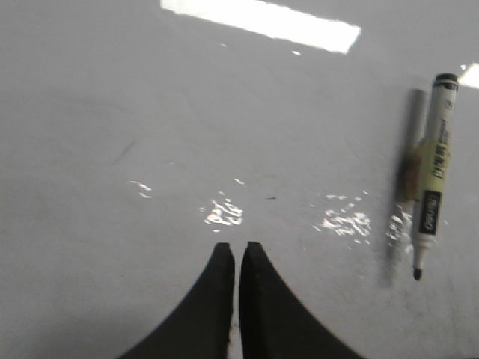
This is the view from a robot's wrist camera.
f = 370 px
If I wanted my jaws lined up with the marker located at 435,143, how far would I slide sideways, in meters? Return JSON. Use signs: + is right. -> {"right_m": 0.125}
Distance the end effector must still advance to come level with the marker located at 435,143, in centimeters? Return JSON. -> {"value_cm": 12.5}
